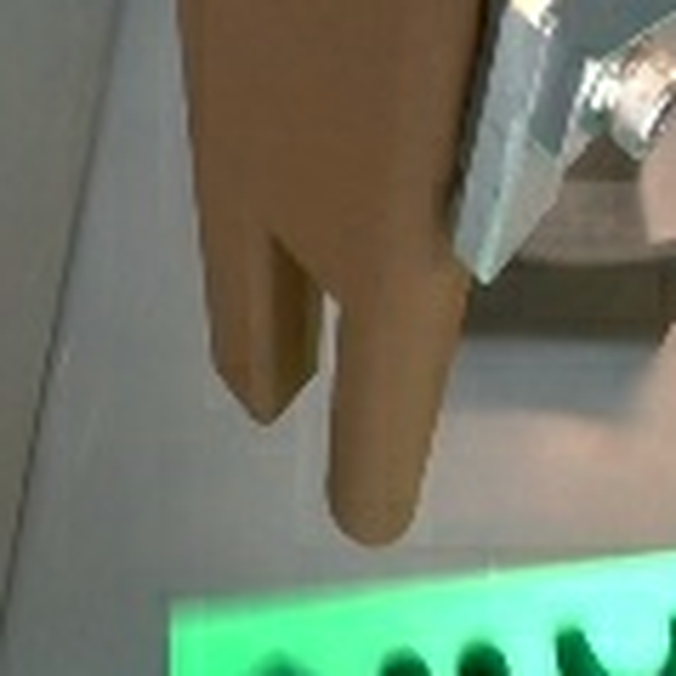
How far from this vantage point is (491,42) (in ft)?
0.369

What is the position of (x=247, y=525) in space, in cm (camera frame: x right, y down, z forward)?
(-4.5, 6.8, 43.9)

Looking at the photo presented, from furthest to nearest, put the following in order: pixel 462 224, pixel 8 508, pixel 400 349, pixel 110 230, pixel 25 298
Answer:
1. pixel 110 230
2. pixel 25 298
3. pixel 8 508
4. pixel 400 349
5. pixel 462 224

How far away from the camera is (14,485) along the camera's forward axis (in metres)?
0.428

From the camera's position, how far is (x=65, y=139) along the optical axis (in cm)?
50.2

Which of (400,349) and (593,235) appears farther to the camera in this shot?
(593,235)

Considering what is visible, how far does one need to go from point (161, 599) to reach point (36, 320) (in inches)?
5.07

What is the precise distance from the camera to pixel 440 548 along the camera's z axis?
43.9cm

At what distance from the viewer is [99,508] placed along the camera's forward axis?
17.25 inches

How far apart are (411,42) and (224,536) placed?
339mm

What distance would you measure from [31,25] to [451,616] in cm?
33.8

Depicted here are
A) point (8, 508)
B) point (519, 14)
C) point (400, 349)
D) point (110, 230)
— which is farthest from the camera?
point (110, 230)

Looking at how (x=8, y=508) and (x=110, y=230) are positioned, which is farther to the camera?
(x=110, y=230)

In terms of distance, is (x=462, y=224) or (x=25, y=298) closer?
(x=462, y=224)

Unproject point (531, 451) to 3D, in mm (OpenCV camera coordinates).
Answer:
(96, 42, 460)

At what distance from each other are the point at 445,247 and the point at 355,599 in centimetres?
24.3

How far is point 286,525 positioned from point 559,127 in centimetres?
34.3

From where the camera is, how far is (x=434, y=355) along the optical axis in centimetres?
17.6

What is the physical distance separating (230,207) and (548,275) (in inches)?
11.35

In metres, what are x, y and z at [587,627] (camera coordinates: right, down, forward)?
(0.101, 0.087, 0.376)

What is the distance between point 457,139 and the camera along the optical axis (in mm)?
132

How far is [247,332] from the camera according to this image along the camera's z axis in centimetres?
21.1

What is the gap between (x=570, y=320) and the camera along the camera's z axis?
18.65 inches
